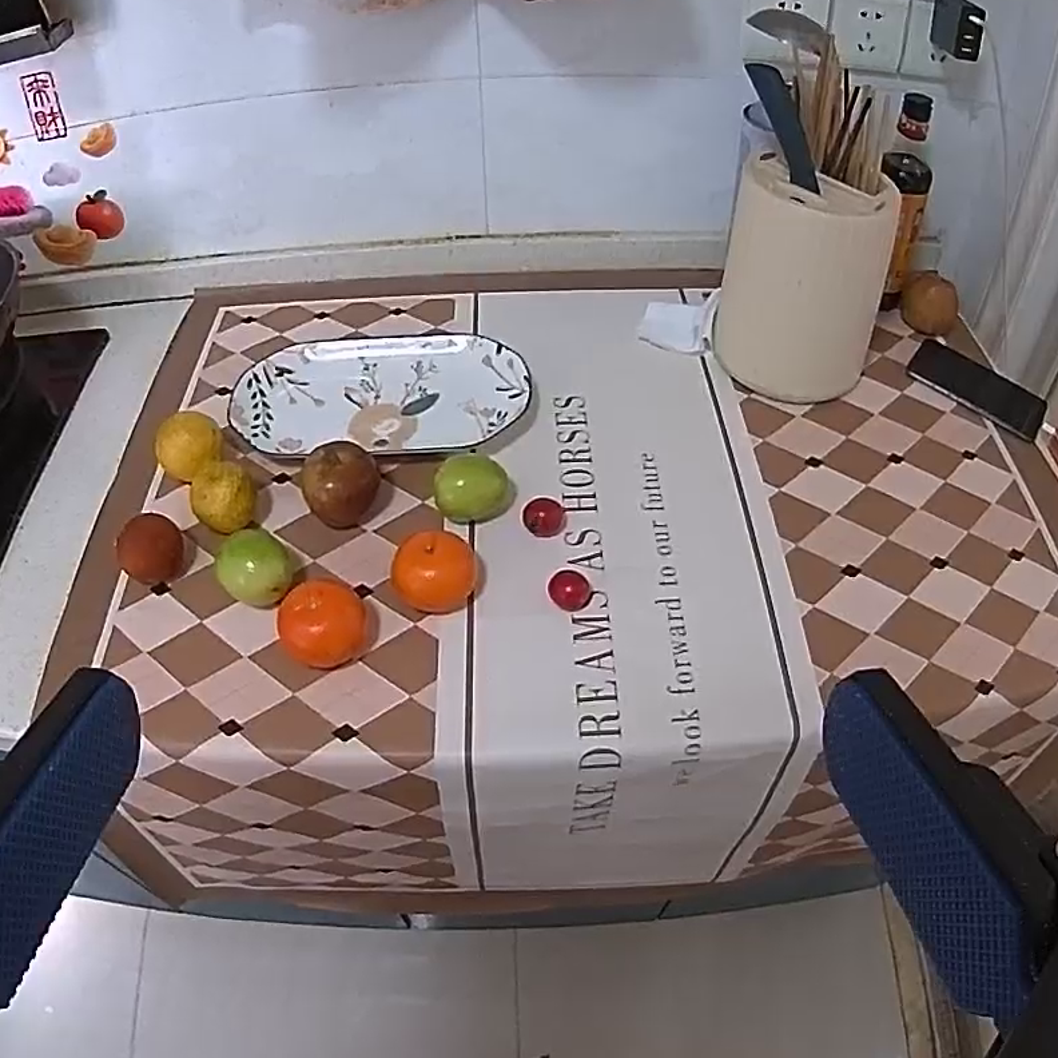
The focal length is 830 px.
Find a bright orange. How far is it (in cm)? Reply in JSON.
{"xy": [319, 619], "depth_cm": 56.1}
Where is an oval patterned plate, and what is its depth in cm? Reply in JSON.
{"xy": [437, 390], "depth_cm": 78.0}
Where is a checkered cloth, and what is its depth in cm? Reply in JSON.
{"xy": [921, 559], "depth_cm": 61.4}
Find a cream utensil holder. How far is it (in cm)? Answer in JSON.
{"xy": [808, 257], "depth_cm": 65.2}
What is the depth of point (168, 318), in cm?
90.6
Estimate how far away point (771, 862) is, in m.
0.68
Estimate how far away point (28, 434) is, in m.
0.77
